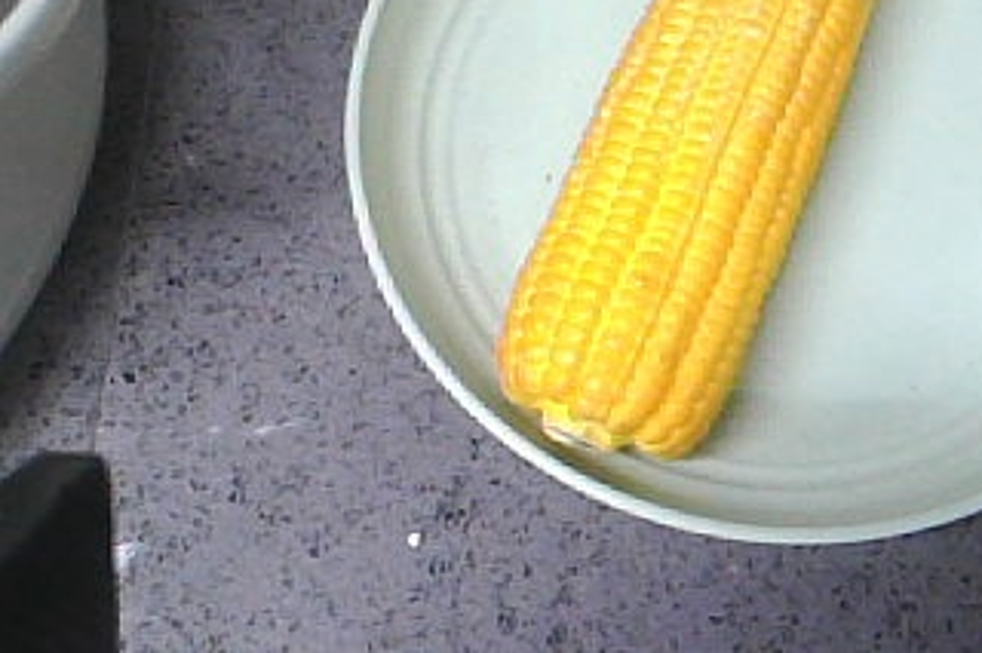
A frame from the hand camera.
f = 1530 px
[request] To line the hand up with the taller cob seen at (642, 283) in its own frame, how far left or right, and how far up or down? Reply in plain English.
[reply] You'd move 0.013m to the right and 0.054m down.
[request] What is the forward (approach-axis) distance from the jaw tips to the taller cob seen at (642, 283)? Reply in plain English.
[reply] Looks like 0.175m.
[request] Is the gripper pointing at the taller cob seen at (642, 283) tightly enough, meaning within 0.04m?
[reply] No
